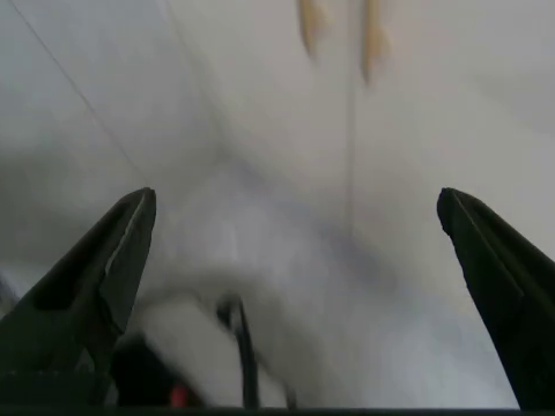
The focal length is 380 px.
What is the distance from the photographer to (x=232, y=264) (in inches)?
37.18

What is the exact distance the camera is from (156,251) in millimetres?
1018

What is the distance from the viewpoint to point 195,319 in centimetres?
81.4

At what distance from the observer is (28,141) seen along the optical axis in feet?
2.16

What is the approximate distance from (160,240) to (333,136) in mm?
644

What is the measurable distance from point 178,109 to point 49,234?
384 mm

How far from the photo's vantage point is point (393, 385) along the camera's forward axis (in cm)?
73.3

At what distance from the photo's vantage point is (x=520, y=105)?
323mm

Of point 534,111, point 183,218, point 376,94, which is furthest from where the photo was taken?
point 183,218

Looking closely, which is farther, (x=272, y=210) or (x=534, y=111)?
(x=272, y=210)

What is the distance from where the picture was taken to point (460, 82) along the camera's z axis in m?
0.35

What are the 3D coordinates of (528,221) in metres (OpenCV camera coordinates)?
(0.273, 0.014, 0.409)

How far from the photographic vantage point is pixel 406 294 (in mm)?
814

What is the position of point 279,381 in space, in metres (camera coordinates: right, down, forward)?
(0.003, 0.360, 0.776)

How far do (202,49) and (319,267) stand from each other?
0.53m

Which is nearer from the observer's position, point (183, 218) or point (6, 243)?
point (6, 243)

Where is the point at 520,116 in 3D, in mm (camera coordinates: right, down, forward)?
(213, -80, 330)

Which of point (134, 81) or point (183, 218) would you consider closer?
point (134, 81)

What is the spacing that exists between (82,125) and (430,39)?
0.63 metres

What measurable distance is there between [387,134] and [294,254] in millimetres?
495

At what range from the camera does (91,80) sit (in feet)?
2.22

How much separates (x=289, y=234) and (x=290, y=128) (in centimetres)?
35.6

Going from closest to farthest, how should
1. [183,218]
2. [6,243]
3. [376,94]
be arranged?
1. [376,94]
2. [6,243]
3. [183,218]
